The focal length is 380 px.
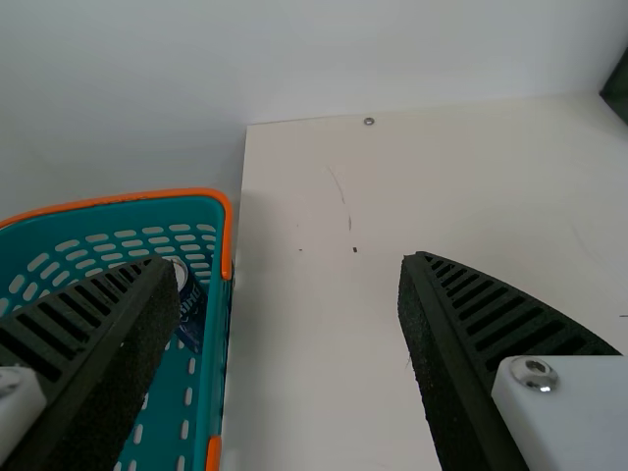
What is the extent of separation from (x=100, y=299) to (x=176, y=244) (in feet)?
1.32

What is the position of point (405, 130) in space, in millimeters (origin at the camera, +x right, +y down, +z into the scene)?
(122, -132, 507)

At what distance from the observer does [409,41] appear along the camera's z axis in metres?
0.46

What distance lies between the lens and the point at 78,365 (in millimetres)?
74

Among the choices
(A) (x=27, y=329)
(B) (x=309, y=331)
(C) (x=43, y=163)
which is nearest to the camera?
(A) (x=27, y=329)

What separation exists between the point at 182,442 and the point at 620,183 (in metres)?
0.58

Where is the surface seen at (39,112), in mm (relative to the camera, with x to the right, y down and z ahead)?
(-369, -158, 510)

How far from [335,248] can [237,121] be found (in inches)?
9.81

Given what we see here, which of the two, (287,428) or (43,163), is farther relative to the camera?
(43,163)

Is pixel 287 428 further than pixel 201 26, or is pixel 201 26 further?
pixel 201 26

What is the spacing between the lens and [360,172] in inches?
18.52

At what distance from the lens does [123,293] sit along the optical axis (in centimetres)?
9.8

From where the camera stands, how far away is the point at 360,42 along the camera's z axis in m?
0.45

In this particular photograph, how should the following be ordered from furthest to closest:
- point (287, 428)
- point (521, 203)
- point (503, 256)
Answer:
point (521, 203) → point (503, 256) → point (287, 428)

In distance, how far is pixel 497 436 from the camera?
6.3cm

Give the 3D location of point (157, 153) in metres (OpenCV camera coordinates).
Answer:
(-0.236, -0.114, 0.574)

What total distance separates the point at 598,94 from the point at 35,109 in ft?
2.48

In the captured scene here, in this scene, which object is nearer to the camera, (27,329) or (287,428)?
(27,329)

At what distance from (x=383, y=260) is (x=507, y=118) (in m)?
0.28

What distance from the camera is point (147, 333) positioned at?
0.318ft

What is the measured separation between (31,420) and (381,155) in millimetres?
458

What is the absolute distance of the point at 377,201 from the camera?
0.44m

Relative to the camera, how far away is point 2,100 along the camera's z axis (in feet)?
1.62
